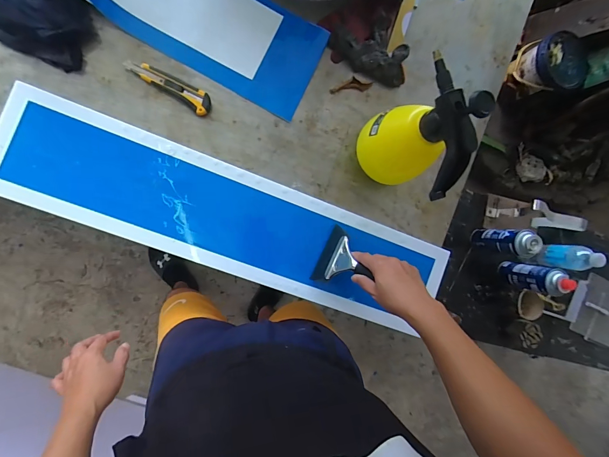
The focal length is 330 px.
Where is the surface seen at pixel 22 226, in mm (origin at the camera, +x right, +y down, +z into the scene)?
(-1055, -7, 1227)

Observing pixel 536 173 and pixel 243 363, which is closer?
pixel 243 363

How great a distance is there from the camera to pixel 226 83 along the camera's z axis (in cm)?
64.2

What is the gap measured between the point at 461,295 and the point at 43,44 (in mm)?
1081

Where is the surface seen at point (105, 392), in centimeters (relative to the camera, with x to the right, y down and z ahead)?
(-28.5, 23.5, 46.8)

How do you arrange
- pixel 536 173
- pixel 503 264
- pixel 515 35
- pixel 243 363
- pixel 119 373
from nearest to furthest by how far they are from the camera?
pixel 243 363, pixel 119 373, pixel 515 35, pixel 503 264, pixel 536 173

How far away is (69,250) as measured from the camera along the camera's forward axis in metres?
1.24

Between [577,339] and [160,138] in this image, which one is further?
[577,339]

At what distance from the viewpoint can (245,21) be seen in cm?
64.7

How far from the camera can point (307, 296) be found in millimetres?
664

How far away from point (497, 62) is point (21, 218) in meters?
1.59

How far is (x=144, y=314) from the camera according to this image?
1.30 m

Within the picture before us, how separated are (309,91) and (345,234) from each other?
303 mm

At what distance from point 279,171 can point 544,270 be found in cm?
70.9

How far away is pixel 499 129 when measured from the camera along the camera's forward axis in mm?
1425

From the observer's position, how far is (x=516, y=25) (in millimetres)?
742

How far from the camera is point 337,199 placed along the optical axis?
69.1cm

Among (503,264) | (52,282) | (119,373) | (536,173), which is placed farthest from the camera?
(536,173)

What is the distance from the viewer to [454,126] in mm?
448

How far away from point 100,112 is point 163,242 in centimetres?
25.9

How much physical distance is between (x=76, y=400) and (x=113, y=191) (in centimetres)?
35.3

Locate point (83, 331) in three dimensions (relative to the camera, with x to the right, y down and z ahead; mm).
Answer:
(-856, 401, 1271)

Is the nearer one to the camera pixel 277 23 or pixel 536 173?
pixel 277 23
